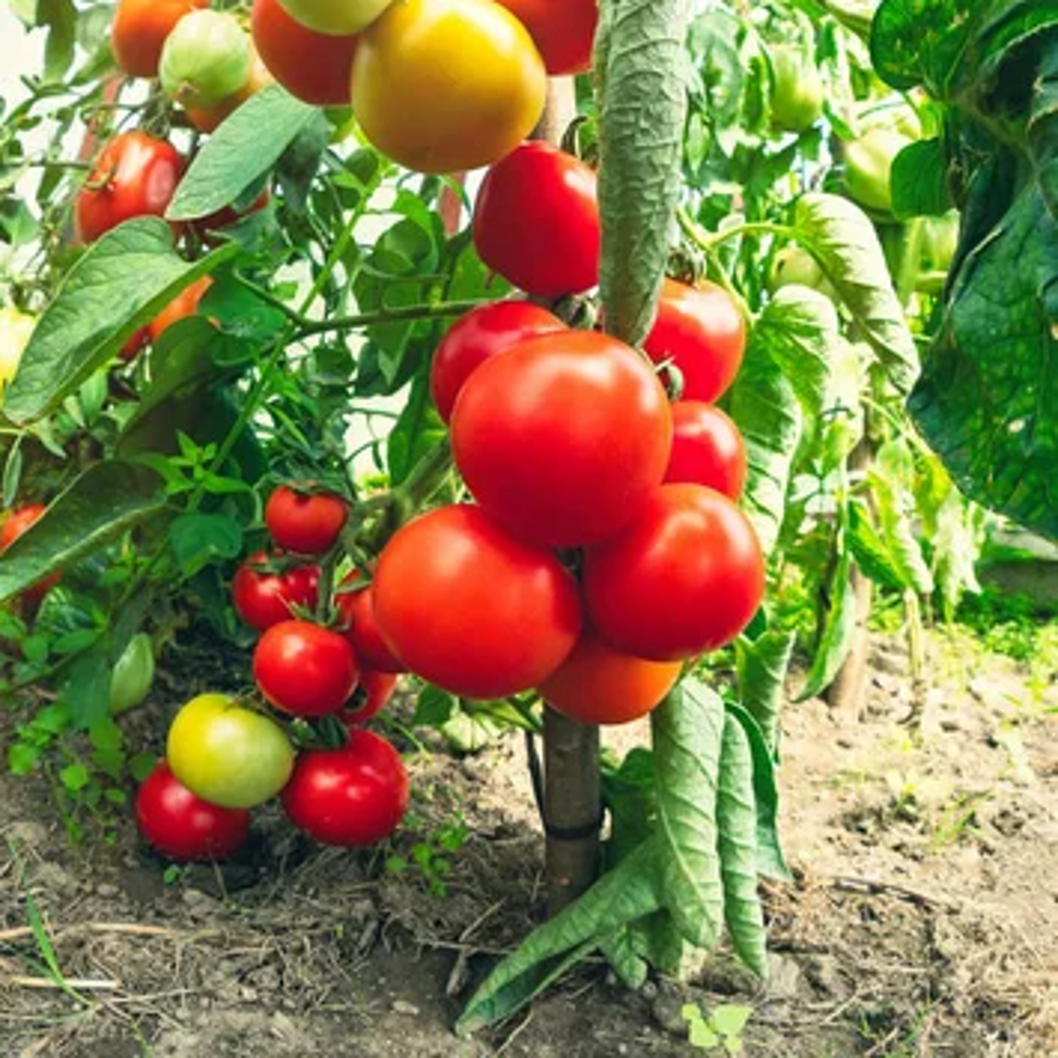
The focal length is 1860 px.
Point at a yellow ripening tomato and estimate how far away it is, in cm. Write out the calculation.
Location: (448, 81)
Edge pixels: (353, 87), (543, 73)
Size in the image = √((543 − 353)² + (87 − 73)²) = 191 px
Physical size ≈ 7.4 cm
Distance = focal length × physical size / size in the image = 1860 × 7.4 / 191 = 72.1 cm
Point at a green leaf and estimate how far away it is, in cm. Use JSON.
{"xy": [642, 123], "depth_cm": 69.4}
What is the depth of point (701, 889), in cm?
87.2
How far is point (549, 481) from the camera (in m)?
0.720
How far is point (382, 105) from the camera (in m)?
0.725
